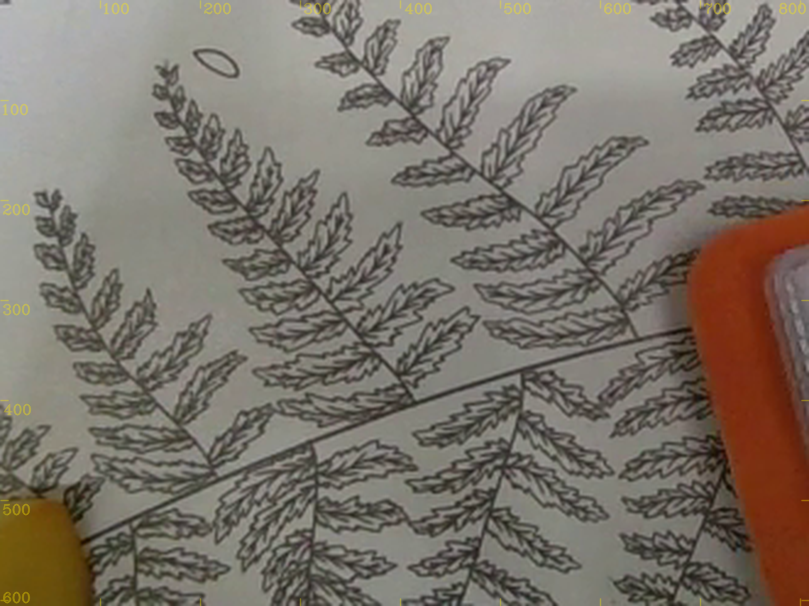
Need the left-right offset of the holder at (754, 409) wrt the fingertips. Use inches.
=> 0.9 to the right
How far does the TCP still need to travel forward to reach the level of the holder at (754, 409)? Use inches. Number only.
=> 0.4
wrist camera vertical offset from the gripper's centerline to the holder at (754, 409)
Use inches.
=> 0.3 up
